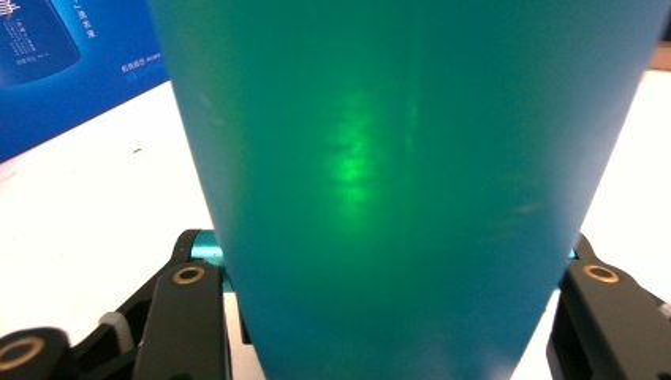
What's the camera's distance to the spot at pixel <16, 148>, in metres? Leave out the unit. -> 0.264
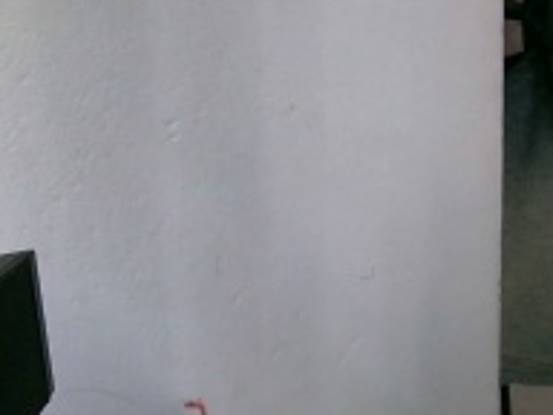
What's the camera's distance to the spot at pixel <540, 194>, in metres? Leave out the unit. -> 0.368
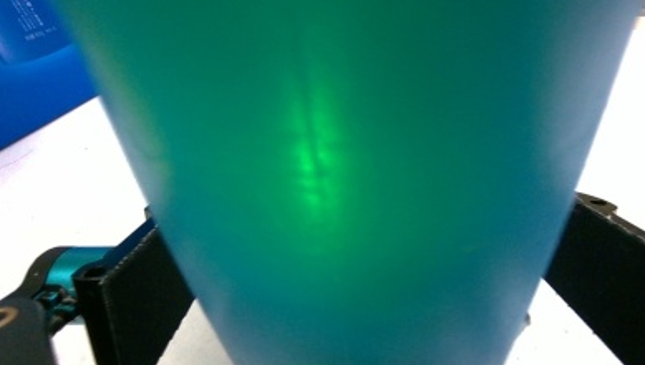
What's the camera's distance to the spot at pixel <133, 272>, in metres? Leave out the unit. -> 0.070
